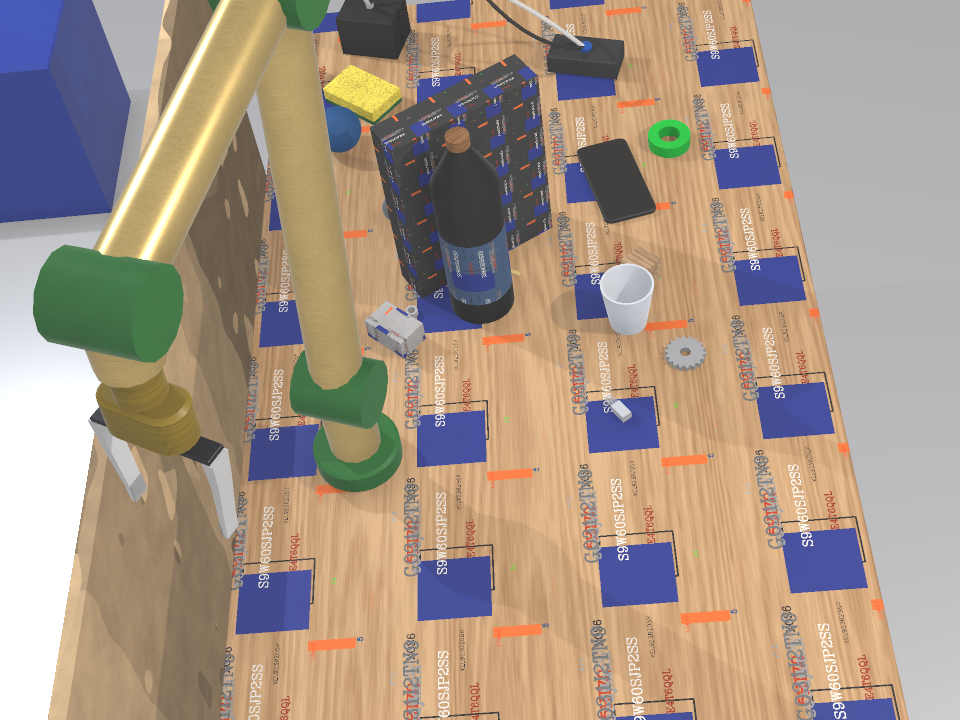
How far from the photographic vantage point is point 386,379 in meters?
1.812

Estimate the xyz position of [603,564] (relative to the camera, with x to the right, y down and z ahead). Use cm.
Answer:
(14.8, 24.5, 177.8)

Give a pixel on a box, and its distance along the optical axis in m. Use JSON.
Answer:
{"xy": [395, 329], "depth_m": 1.993}

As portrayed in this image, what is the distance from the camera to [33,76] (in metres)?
2.834

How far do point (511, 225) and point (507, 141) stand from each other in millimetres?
155

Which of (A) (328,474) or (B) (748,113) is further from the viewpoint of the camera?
(B) (748,113)

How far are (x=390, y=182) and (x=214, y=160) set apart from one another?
622mm

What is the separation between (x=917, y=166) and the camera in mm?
2978

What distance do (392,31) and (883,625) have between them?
3.944 feet

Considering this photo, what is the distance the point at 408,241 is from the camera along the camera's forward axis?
198.0cm

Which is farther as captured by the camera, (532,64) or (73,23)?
(73,23)

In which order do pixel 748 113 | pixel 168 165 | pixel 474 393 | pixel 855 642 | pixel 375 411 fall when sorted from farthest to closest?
pixel 748 113 → pixel 474 393 → pixel 375 411 → pixel 855 642 → pixel 168 165

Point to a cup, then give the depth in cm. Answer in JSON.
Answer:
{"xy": [627, 297], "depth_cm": 200.3}

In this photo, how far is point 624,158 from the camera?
2182mm

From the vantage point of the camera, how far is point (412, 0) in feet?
11.375

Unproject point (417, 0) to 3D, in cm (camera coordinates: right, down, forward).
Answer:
(-14.6, -83.9, 346.5)

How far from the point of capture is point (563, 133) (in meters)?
2.240

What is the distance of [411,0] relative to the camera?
3467 millimetres

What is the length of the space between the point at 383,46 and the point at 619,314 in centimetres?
69.5
